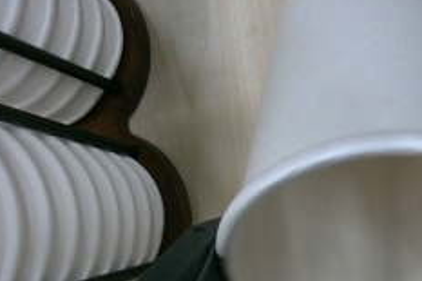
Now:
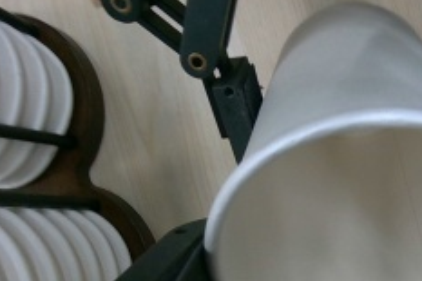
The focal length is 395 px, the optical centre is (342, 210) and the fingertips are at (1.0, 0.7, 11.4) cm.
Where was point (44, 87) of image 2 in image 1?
[98, 28]
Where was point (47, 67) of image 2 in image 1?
[103, 10]
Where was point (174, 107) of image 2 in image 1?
[220, 64]
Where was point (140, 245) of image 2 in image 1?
[174, 195]
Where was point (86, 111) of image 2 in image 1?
[133, 59]
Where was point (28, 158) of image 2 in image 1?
[75, 96]
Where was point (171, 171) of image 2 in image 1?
[209, 127]
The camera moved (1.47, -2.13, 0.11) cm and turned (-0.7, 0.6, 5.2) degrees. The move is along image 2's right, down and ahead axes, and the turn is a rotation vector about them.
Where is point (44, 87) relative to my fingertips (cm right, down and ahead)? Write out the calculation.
In image 1: (98, 28)
Lens distortion: small
Without the rotation = (98, 28) rotated by (0.7, -0.6, -5.2) degrees = (75, 44)
Disparity in y = 44 − 87 = -43 px
Pixels from centre = 44 − 210 = -166 px
Depth = (focal length × move down − pixels from centre × move ahead) ÷ disparity = (395 × (-2.13) − (-166) × 0.11) ÷ (-43) = (-841.35 − (-18.26)) ÷ (-43) = -823.09 ÷ (-43) = 19.1 cm
Right of the camera ≈ -14.6 cm
Down from the camera ≈ -6.0 cm
Offset = (right, down, depth) − fingertips = (-14.6, -6.0, 19.1) − (1.0, 0.7, 11.4) = (-15.6, -6.7, 7.7) cm
Between the fingers? no
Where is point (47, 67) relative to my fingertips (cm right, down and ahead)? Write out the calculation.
In image 1: (103, 10)
Lens distortion: small
Without the rotation = (103, 10) rotated by (0.7, -0.6, -5.2) degrees = (78, 26)
Disparity in y = 26 − 67 = -41 px
Pixels from centre = 26 − 210 = -184 px
Depth = (focal length × move down − pixels from centre × move ahead) ÷ disparity = (395 × (-2.13) − (-184) × 0.11) ÷ (-41) = (-841.35 − (-20.24)) ÷ (-41) = -821.11 ÷ (-41) = 20.0 cm
Right of the camera ≈ -15.1 cm
Down from the camera ≈ -7.3 cm
Offset = (right, down, depth) − fingertips = (-15.1, -7.3, 20.0) − (1.0, 0.7, 11.4) = (-16.1, -8.0, 8.6) cm
Between the fingers? no
